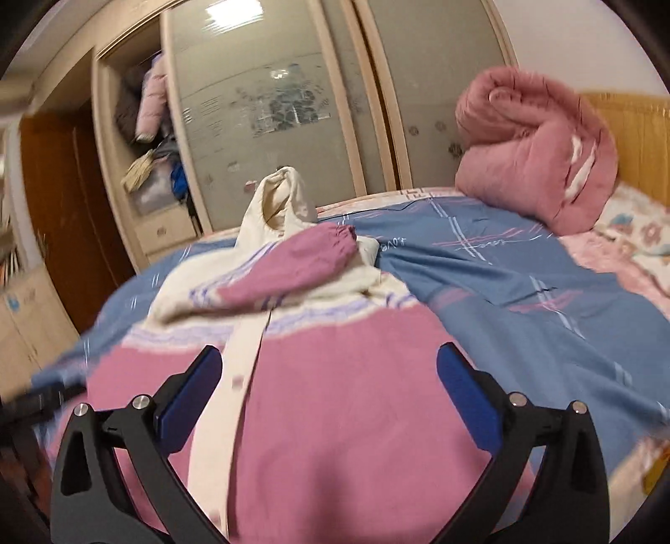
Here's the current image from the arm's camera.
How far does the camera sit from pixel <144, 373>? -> 283 millimetres
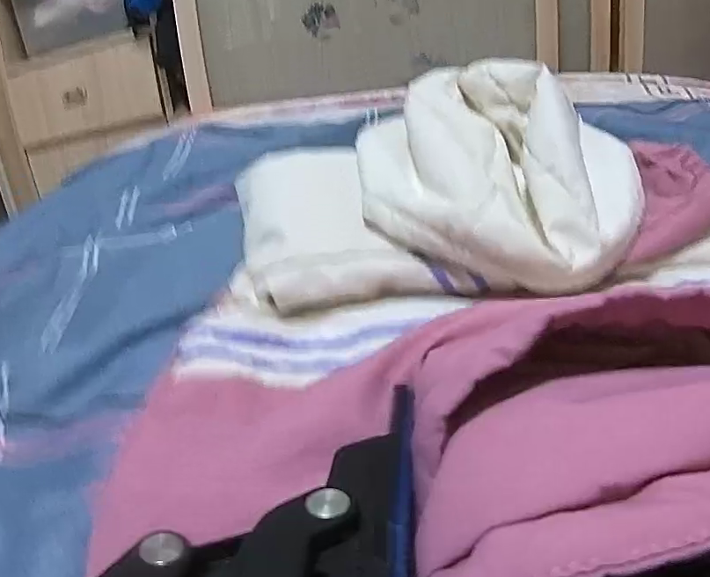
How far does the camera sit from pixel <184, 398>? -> 318 millimetres
